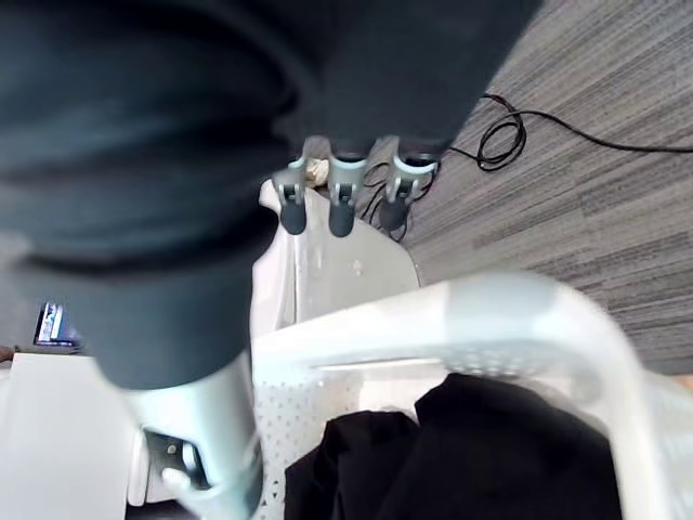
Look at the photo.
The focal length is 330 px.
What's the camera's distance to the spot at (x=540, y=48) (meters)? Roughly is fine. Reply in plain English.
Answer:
Maybe 0.69 m.
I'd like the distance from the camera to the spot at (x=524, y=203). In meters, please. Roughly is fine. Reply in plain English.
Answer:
Roughly 0.66 m from the viewpoint.
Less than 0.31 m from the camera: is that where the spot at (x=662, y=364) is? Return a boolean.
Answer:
false
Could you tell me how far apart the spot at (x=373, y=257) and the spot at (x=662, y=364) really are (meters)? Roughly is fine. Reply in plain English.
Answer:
0.53 m or so.
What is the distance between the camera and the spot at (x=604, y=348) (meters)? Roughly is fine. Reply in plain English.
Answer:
Looks like 0.10 m.
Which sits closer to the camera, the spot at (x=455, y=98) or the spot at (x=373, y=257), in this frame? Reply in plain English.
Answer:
It's the spot at (x=455, y=98).
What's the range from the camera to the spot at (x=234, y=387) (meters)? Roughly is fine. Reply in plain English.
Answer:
0.07 m.
